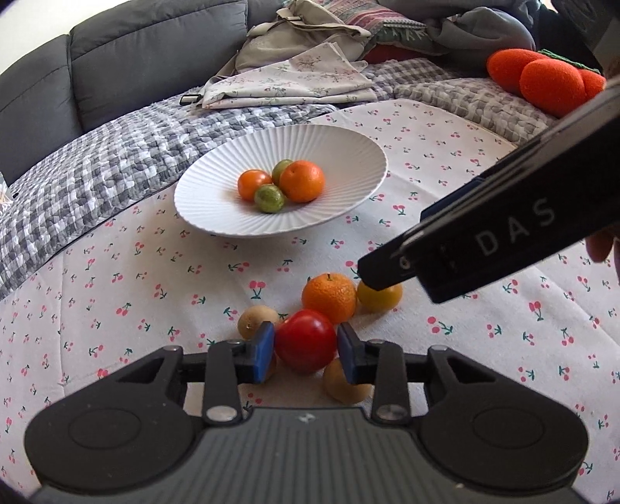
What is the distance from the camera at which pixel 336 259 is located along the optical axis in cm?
23.7

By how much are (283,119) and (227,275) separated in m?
0.291

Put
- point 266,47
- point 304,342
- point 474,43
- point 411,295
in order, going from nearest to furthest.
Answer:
point 304,342, point 411,295, point 474,43, point 266,47

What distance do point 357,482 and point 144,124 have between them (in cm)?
59.2

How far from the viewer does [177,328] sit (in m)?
0.205

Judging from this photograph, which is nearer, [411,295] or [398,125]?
[411,295]

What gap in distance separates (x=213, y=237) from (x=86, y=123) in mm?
762

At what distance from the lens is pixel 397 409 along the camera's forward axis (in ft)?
0.201

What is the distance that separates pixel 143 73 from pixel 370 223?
31.37 inches

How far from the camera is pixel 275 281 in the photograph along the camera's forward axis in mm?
228

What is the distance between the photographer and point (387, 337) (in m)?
0.182

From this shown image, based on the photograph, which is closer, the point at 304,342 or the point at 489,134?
the point at 304,342

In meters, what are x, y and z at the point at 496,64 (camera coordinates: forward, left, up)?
(0.362, -0.361, 0.374)

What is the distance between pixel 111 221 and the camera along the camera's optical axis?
0.319 m

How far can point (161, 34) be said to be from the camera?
570 millimetres

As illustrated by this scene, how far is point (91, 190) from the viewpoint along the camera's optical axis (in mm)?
315

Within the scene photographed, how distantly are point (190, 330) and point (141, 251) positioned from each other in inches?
5.09

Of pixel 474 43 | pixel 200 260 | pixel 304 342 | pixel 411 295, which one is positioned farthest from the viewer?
pixel 474 43

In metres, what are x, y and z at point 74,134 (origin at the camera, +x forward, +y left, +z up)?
(0.590, 0.693, 0.377)

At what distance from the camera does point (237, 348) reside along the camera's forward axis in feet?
0.337

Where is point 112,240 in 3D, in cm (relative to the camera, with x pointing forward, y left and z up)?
(29.6, 23.7, 2.5)

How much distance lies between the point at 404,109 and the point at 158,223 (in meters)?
0.419

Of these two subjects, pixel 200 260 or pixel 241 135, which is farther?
pixel 241 135
